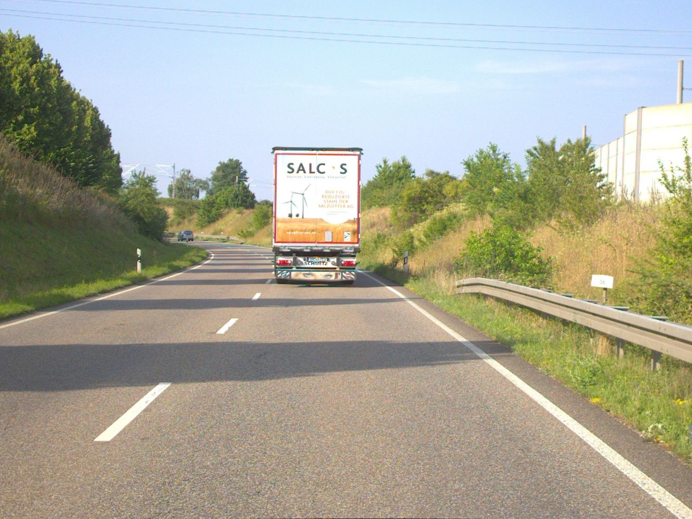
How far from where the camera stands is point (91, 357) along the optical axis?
1796 centimetres

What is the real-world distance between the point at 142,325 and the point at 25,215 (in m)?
31.4

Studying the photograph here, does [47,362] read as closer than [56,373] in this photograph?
No

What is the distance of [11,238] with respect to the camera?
45899 millimetres

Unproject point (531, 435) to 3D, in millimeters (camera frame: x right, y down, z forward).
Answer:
(1417, 1337, 11315)

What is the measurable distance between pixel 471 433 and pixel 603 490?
100 inches

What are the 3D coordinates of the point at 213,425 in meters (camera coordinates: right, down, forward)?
(-1.05, 1.30, 11.71)

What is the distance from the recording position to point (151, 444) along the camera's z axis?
1057 cm

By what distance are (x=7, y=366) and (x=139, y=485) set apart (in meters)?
8.18

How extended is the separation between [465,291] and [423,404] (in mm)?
20570

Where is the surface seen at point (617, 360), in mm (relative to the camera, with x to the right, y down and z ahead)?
(2892, 1065, 15754)

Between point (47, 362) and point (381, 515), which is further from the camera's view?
point (47, 362)

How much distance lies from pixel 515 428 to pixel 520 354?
6.94m

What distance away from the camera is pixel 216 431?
37.4 ft

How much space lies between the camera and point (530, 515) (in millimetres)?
8132

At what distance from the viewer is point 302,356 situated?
1833cm

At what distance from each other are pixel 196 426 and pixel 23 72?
59.0 meters

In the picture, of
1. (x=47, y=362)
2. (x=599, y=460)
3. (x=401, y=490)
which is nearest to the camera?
(x=401, y=490)

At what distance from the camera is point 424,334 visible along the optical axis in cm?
2240

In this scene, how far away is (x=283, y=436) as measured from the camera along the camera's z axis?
36.5 feet

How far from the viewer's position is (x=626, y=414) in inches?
493

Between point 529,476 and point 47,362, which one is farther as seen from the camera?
point 47,362

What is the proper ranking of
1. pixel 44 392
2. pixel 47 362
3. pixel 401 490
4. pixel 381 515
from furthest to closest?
1. pixel 47 362
2. pixel 44 392
3. pixel 401 490
4. pixel 381 515
